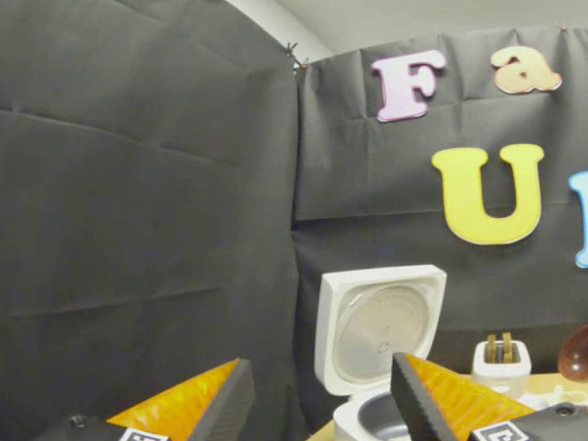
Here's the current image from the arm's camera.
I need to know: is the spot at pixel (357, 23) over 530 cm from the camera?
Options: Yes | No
No

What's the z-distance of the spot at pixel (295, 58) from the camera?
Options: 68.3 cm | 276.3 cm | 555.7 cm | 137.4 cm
137.4 cm

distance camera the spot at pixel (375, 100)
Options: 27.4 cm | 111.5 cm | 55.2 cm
111.5 cm

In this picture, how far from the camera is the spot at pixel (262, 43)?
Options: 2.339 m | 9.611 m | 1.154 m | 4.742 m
1.154 m

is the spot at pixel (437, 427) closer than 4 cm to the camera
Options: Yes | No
No

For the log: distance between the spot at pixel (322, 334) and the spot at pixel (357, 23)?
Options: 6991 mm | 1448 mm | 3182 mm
3182 mm

